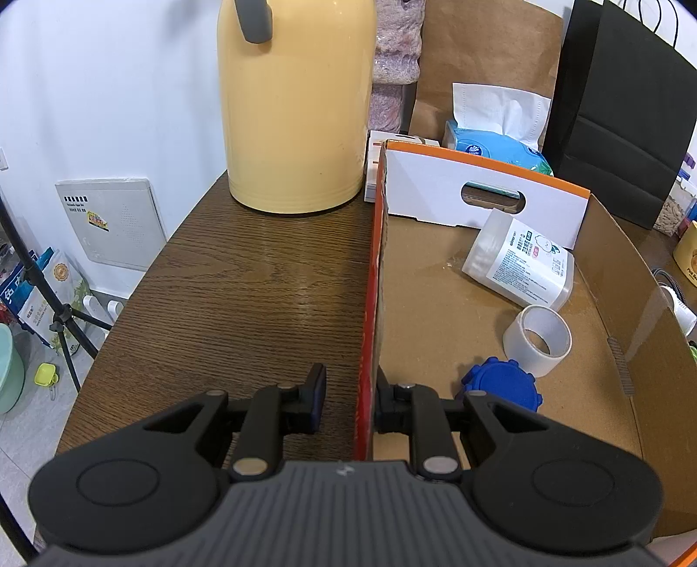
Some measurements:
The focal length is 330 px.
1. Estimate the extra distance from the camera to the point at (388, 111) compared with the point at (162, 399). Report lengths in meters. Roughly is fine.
by 0.23 meters
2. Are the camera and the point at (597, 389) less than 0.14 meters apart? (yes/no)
no
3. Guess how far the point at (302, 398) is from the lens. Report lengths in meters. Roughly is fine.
Depth: 0.10 meters.
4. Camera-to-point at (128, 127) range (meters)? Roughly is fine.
It's 0.54 meters away.
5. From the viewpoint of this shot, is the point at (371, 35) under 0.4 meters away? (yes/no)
yes
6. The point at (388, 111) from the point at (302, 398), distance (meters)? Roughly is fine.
I'd say 0.41 meters.
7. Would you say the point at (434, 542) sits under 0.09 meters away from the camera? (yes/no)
yes
